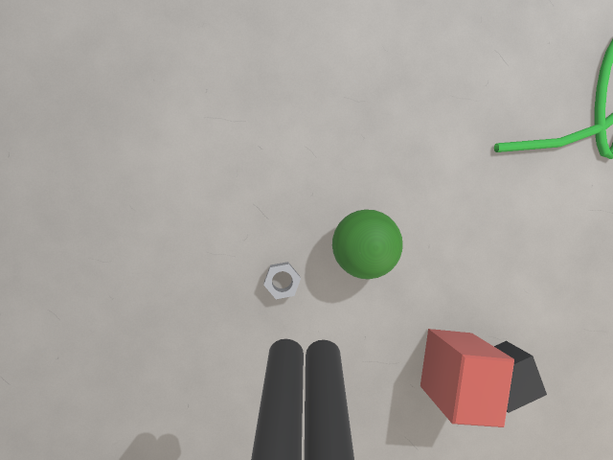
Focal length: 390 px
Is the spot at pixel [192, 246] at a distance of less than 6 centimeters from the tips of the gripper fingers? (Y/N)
N.

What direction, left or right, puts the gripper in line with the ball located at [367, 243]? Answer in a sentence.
The ball located at [367, 243] lies to the gripper's right.

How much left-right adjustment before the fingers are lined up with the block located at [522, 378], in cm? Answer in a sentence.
The TCP must translate sideways to align with the block located at [522, 378], by 12.8 centimeters to the right.

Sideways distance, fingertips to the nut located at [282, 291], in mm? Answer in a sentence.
The lateral move that lines the hand up with the nut located at [282, 291] is 14 millimeters to the left.

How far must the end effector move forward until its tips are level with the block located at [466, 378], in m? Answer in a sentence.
The block located at [466, 378] lies ahead of the gripper tips, along the gripper axis, by 0.066 meters.

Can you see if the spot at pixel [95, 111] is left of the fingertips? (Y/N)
Y.

